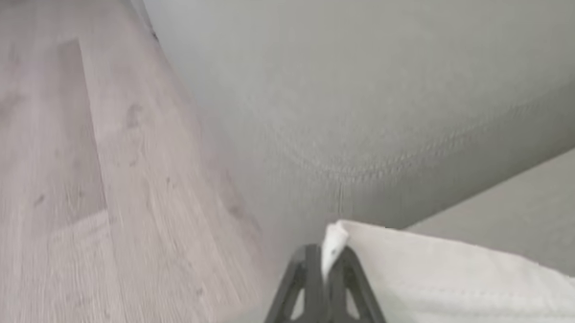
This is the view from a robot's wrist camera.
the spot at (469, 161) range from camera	42.5 cm
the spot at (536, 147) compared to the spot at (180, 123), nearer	the spot at (536, 147)
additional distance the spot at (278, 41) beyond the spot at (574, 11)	10.6 cm
